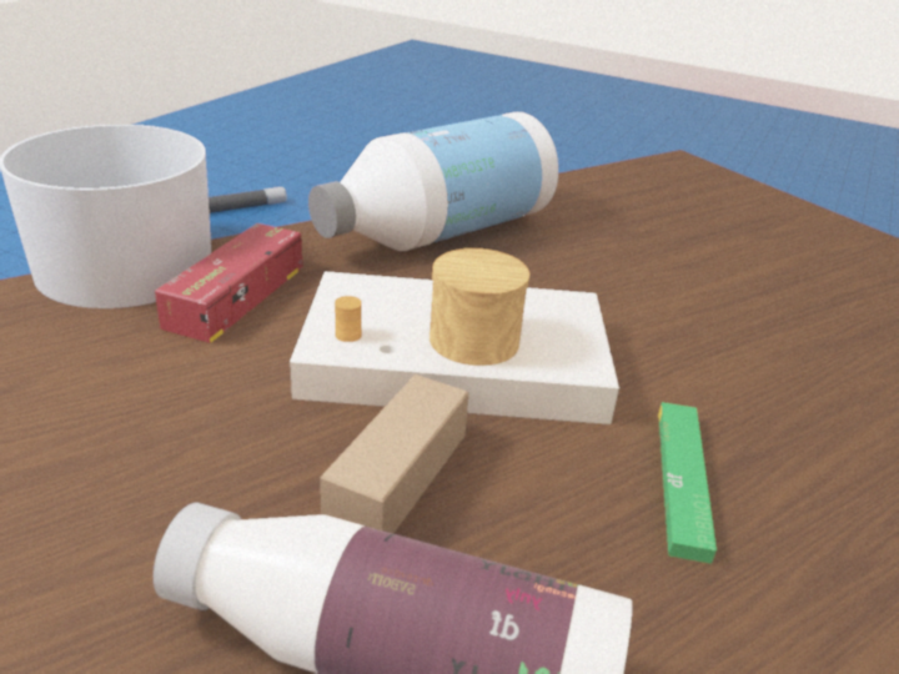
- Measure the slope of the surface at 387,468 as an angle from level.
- Approximately 0 degrees.
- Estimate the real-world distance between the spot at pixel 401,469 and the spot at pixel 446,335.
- Approximately 8 centimeters.
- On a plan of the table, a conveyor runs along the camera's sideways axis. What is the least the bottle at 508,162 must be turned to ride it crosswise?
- Approximately 48 degrees.
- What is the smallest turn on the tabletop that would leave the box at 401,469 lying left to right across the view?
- Approximately 65 degrees.
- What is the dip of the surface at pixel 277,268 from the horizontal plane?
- Approximately 90 degrees.
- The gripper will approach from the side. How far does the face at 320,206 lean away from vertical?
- Approximately 0 degrees.
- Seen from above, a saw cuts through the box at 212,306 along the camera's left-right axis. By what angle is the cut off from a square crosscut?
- Approximately 18 degrees.
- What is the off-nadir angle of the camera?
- Approximately 58 degrees.
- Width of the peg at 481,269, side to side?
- Approximately 4 centimeters.
